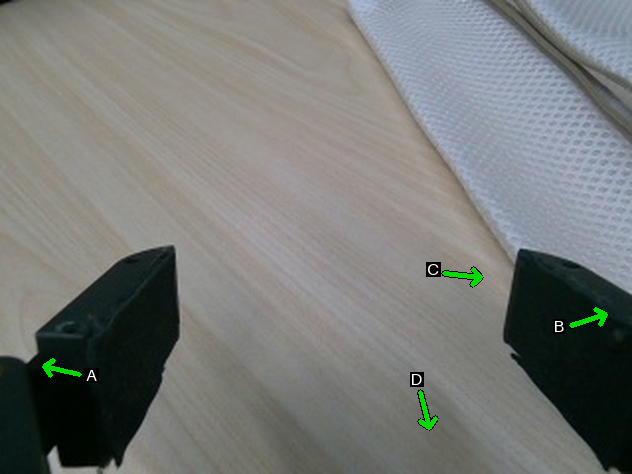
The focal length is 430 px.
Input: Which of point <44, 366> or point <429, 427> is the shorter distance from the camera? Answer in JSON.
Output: {"result": "point <44, 366>"}
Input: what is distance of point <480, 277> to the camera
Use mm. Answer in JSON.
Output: {"result_mm": 146}
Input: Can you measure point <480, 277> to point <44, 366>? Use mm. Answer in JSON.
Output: {"result_mm": 128}
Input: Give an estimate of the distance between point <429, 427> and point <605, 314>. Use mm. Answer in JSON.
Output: {"result_mm": 64}
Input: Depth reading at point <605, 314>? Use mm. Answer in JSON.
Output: {"result_mm": 70}
